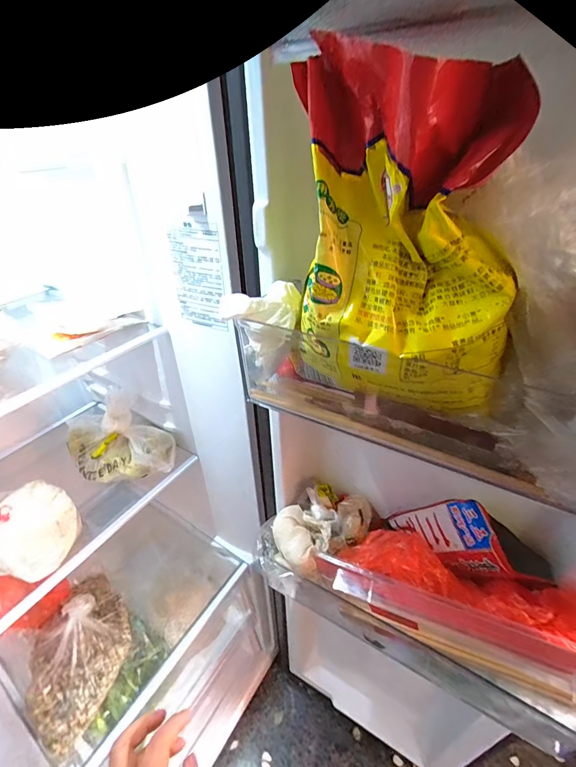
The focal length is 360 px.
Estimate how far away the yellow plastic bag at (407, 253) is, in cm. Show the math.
Endpoints: (419, 54), (419, 407)
True size ≈ 22.3 cm
Size in the image = 407 - 54 = 353 px
Depth = focal length · true size / size in the image = 360 · 22.3 / 353 = 22.7 cm
